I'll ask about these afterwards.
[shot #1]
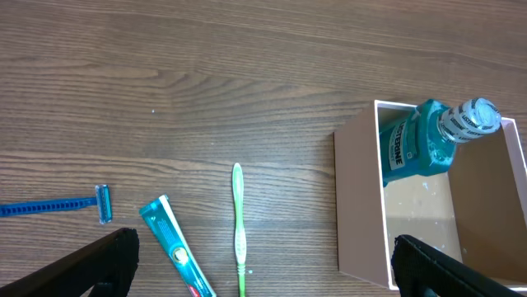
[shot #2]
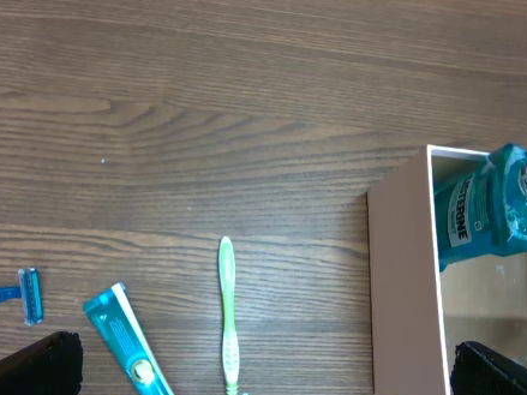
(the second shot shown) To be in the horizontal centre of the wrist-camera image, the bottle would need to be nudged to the left.
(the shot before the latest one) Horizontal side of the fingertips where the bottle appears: right
